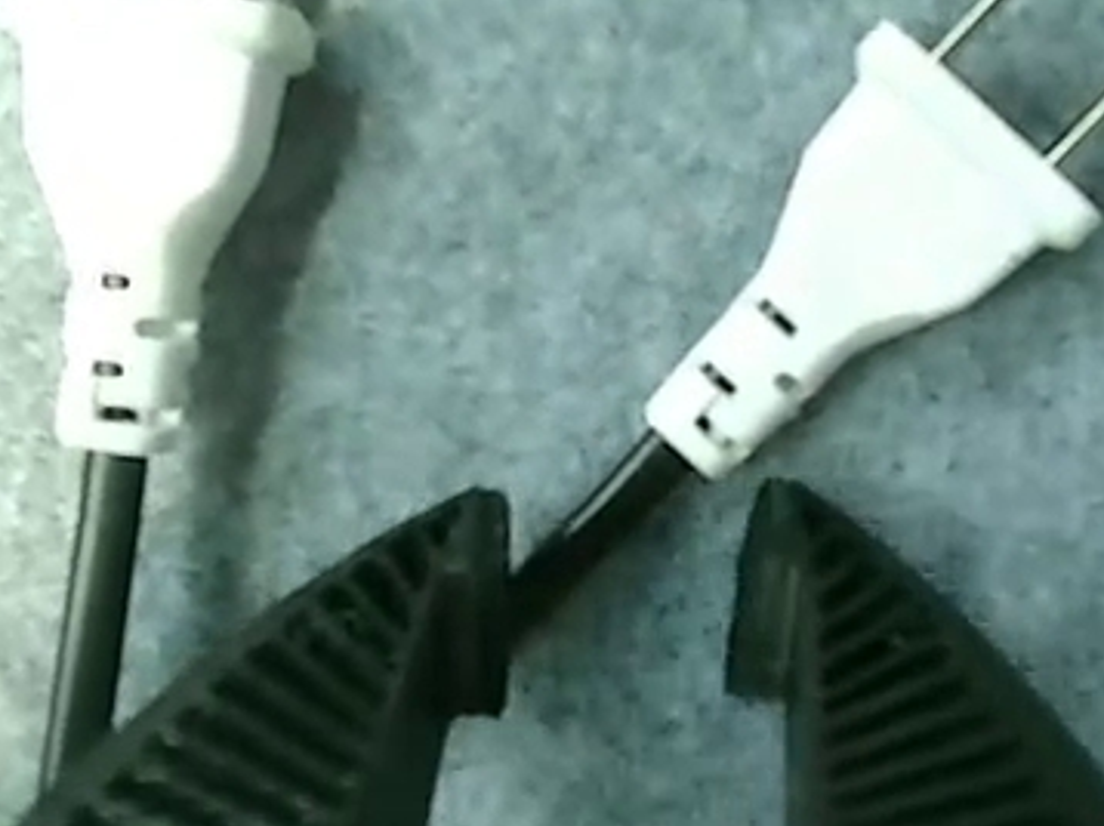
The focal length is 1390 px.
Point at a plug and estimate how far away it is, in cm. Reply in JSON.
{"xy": [920, 201], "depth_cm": 12.1}
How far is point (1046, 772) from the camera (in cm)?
9.2
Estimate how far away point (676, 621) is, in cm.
13.2
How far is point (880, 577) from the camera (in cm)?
11.0
